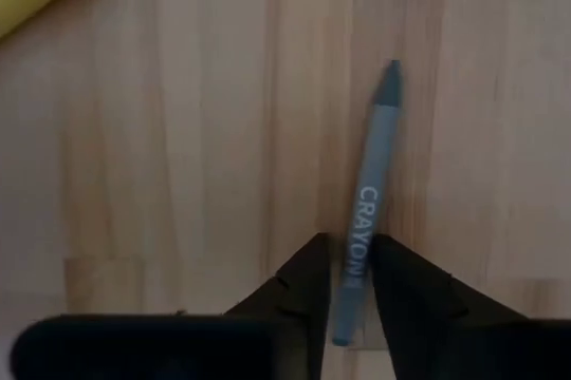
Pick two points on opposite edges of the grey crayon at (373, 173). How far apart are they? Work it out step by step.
True size ~ 8.2 cm
Endpoints: (341, 345), (394, 61)
Size in pixels = sqrt((394 - 341)**2 + (345 - 61)**2) = 289 px
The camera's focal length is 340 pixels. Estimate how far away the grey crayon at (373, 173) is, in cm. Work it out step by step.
Depth = focal length * true size / size in pixels = 340 * 8.2 / 289 = 9.6 cm
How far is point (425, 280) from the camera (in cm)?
7.3
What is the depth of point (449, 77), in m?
0.09
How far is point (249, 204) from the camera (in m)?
0.10
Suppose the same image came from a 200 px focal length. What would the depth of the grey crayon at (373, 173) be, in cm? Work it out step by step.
Depth = focal length * true size / size in pixels = 200 * 8.2 / 289 = 5.7 cm
